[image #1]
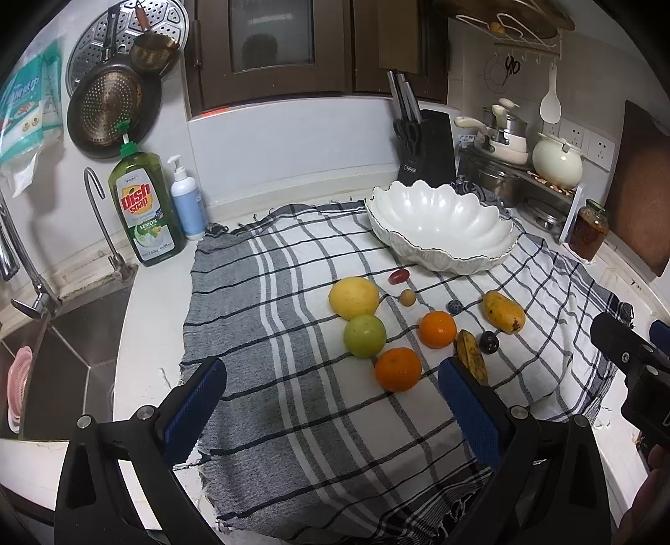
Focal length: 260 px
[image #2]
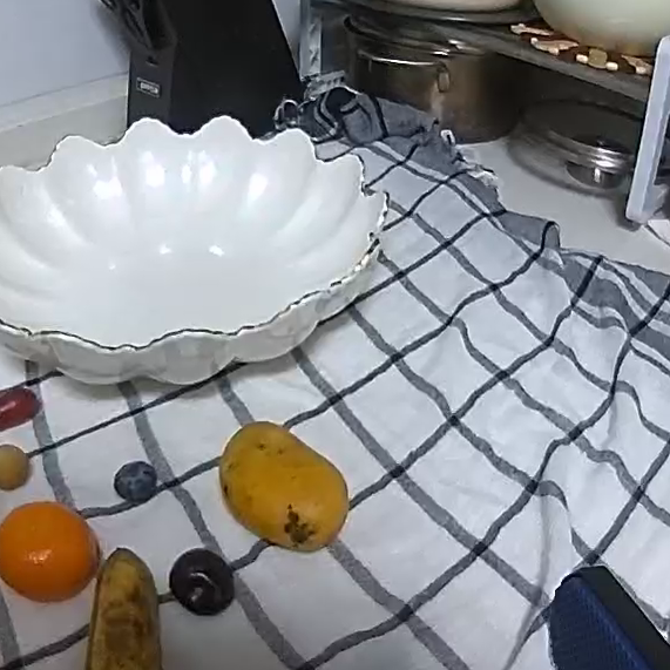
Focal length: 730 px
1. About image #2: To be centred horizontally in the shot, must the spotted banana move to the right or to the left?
right
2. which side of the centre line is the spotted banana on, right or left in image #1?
right
